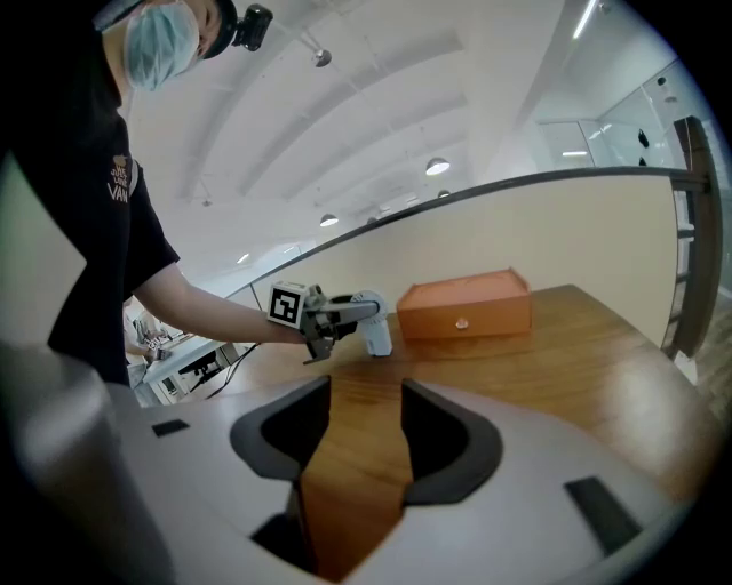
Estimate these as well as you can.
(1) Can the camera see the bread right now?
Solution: no
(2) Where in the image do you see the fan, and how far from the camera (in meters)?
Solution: [375, 322], 0.31 metres
